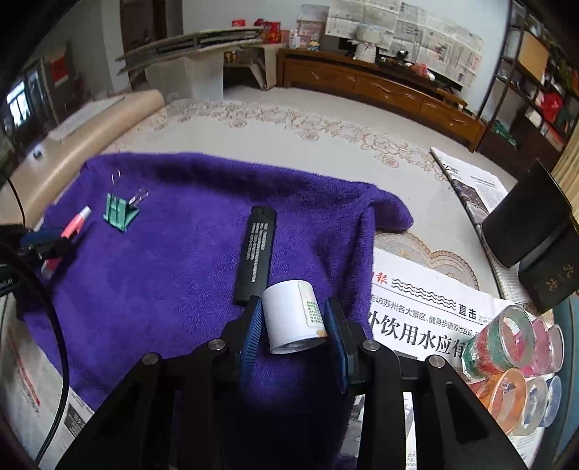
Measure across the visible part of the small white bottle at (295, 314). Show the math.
Actual size: about 2.7 cm
Edge pixels: (265, 321), (320, 310)
Size in pixels = sqrt((320 - 265)^2 + (321 - 310)^2) = 56 px
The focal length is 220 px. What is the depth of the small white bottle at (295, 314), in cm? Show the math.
Distance from the camera = focal length * actual size / size in pixels = 220 * 2.7 / 56 = 10.6 cm
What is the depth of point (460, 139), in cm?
132.3
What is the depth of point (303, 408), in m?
0.103
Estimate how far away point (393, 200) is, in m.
0.154
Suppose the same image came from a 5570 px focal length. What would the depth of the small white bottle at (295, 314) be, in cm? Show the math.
Distance from the camera = focal length * actual size / size in pixels = 5570 * 2.7 / 56 = 268.6 cm
